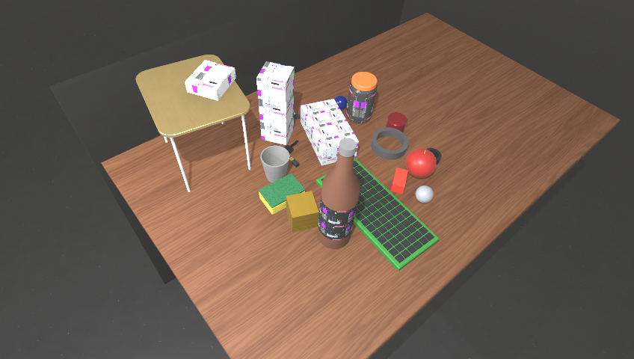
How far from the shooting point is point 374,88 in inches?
42.67

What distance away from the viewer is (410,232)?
923 millimetres

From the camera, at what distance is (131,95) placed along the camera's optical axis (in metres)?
1.11

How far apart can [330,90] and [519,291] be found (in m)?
1.36

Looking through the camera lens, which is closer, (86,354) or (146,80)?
(146,80)

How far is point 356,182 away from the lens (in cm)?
75.6

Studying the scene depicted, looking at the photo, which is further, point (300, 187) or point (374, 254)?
point (300, 187)

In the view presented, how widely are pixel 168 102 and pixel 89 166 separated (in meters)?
1.65

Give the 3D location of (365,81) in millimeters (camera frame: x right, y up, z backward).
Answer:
(129, 261, -1074)

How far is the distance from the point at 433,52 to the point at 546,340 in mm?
1330

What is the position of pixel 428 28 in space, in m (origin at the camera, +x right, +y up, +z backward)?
(0.418, 0.567, -1.507)

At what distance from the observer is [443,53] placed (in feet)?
4.62

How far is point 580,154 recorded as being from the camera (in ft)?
3.70

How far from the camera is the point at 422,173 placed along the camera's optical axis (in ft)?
3.30

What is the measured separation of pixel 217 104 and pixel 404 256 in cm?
52.7

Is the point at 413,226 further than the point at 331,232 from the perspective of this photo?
Yes

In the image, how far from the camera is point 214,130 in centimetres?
111.8
